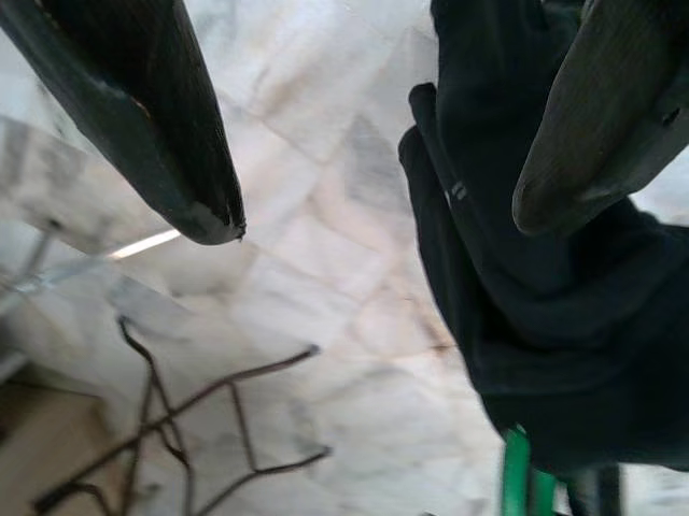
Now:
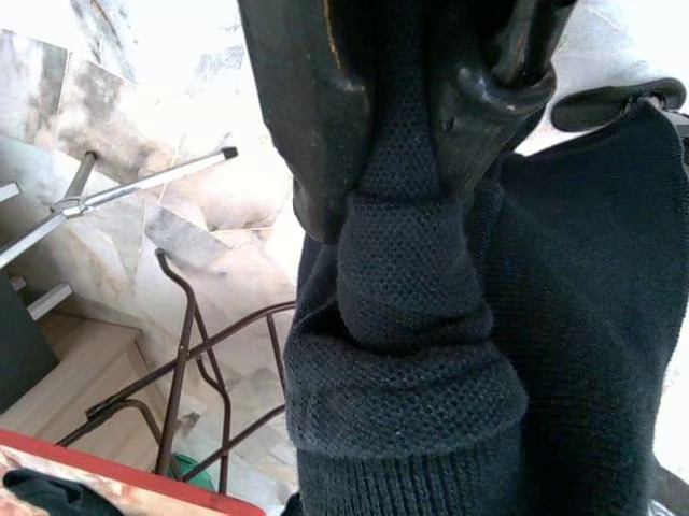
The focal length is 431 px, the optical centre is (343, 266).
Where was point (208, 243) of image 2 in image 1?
[171, 310]
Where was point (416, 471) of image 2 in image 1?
moved
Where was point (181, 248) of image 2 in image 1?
[144, 315]
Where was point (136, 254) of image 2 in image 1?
[96, 321]
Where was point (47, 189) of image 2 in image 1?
[4, 257]
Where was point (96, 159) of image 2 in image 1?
[58, 229]
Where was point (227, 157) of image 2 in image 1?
hidden
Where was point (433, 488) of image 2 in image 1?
moved
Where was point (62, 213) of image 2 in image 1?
[18, 290]
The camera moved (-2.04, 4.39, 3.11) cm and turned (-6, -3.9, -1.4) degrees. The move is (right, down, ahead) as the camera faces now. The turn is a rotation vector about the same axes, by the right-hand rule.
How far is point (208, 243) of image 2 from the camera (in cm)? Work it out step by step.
In image 1: (171, 310)
Lens distortion: small
With the camera's turn undone = (171, 310) rotated by (6, 3.9, 1.4) degrees = (204, 260)
Disparity in y = 260 - 243 = 17 px
Pixels from centre = 260 - 266 = -6 px
Depth = (focal length * move down - pixels from centre * move ahead) / disparity = (431 * 4.39 - (-6) * 3.11) / 17 = (1892.09 - (-18.66)) / 17 = 1910.75 / 17 = 112.4 cm
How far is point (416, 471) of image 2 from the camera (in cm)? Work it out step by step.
In image 1: it moved, so can't triangulate
Depth: about 6.2 cm
